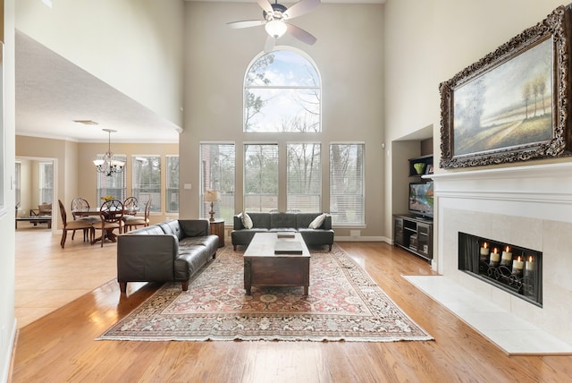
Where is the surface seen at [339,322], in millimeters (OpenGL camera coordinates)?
(496, -1222, -2602)

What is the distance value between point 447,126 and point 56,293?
547cm

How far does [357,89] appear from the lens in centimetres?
668

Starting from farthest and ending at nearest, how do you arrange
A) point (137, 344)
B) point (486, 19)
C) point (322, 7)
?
1. point (322, 7)
2. point (486, 19)
3. point (137, 344)

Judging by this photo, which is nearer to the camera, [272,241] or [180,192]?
[272,241]

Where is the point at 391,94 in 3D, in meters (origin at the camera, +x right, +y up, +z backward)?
(2.35, 2.17, -6.23)

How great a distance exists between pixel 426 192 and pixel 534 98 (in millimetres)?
2758

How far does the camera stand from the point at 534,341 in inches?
89.2

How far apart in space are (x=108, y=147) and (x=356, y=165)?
7.31 metres

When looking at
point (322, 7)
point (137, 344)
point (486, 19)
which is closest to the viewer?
point (137, 344)

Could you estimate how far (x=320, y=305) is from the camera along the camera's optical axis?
9.71ft

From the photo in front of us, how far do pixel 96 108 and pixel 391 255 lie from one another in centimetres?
596

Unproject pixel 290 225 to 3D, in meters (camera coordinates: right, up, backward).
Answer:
(0.09, -0.75, -6.24)

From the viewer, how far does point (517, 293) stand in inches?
109

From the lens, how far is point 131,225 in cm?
655

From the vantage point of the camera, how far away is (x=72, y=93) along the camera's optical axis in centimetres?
403

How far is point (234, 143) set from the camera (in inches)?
264

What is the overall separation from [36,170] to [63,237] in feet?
19.3

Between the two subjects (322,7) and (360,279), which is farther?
(322,7)

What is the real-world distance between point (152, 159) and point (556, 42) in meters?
8.83

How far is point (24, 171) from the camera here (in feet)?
30.9

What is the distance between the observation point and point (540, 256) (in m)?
2.59
